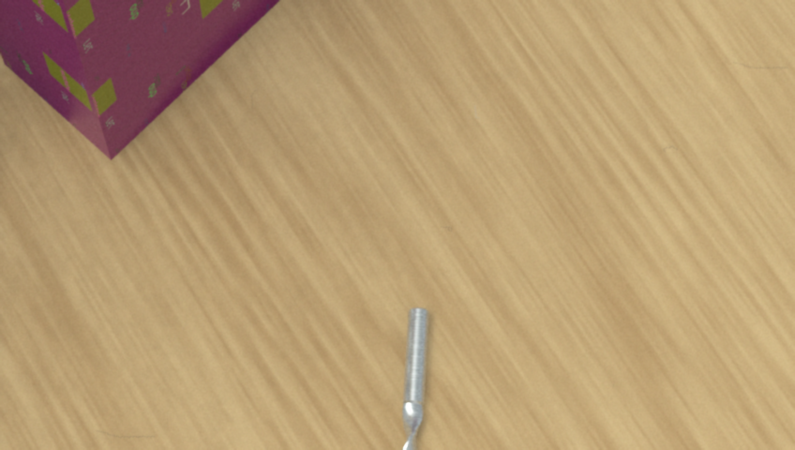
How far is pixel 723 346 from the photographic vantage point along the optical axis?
0.77 meters

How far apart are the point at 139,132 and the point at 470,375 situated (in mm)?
155

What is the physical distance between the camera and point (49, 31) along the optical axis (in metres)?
0.70

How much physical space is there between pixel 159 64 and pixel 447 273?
5.11 inches

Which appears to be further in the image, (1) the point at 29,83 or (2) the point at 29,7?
(1) the point at 29,83

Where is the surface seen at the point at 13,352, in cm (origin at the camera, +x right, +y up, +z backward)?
(-13.9, -4.6, -76.0)

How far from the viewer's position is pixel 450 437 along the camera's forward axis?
29.59 inches

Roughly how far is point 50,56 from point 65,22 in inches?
2.17

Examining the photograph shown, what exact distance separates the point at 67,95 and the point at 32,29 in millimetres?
42

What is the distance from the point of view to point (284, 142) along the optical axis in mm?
790

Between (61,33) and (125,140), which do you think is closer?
(61,33)

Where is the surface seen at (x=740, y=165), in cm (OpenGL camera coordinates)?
(12.9, 2.2, -79.0)

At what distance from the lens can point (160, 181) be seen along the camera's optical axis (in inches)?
30.87

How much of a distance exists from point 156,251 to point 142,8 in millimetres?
103

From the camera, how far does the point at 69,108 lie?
0.77 metres

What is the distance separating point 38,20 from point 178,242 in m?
0.11

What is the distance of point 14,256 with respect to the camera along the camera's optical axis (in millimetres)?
773

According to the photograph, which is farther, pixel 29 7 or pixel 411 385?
pixel 411 385

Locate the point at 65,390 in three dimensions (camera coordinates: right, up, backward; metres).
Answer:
(-0.120, -0.060, -0.755)

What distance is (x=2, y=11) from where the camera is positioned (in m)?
0.73

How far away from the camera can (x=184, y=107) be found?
795 millimetres
